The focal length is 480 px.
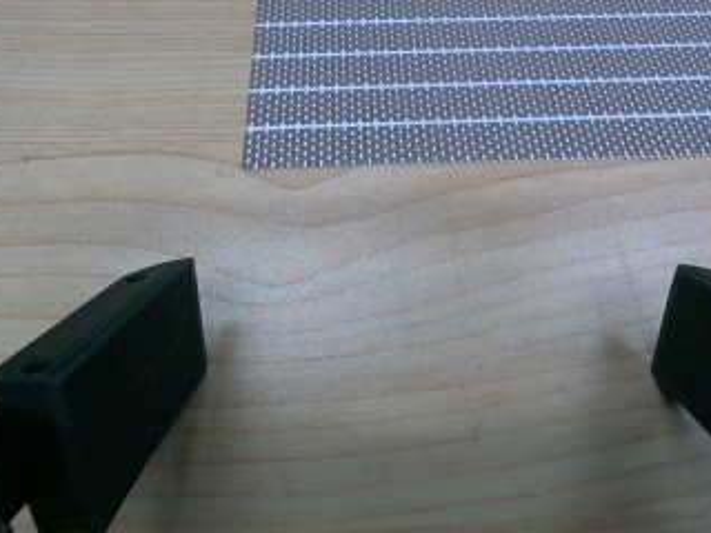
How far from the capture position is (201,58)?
0.138 metres

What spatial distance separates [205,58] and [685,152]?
5.16 inches

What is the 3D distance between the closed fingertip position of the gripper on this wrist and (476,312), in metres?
0.013

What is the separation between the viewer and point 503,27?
13.7 centimetres

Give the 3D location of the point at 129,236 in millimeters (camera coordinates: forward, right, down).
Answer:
(117, -53, -7)

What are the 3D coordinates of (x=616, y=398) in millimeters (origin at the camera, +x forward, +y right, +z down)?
(95, 53, 27)

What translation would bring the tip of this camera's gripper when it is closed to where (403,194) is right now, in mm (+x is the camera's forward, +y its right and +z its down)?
(4, -5, -25)

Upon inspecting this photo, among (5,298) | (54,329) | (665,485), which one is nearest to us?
(54,329)

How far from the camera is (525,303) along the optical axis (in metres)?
0.104

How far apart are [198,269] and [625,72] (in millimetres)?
124

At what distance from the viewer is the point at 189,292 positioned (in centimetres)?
8.5

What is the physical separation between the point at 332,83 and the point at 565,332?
87 millimetres

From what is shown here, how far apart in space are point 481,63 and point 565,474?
4.15 inches

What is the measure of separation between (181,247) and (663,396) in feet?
0.360

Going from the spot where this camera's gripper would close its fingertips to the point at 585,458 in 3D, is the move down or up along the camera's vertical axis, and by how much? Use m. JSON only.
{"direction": "down", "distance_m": 0.030}

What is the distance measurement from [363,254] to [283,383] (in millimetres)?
33

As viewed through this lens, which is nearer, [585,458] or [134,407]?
[134,407]

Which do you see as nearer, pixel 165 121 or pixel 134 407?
pixel 134 407

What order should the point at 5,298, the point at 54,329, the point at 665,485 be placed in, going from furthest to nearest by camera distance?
the point at 5,298 > the point at 665,485 > the point at 54,329

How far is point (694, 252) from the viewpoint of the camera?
0.107m

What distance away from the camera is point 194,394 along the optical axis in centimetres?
10.1

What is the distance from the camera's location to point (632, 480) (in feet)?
0.292

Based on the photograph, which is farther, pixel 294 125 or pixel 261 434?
pixel 294 125

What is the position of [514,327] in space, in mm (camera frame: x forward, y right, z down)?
(102, 34, 13)

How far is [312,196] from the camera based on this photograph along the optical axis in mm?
118

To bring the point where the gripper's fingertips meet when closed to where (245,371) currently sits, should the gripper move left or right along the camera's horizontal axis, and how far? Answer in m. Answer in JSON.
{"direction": "left", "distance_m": 0.039}

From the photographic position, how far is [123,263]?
11.4 cm
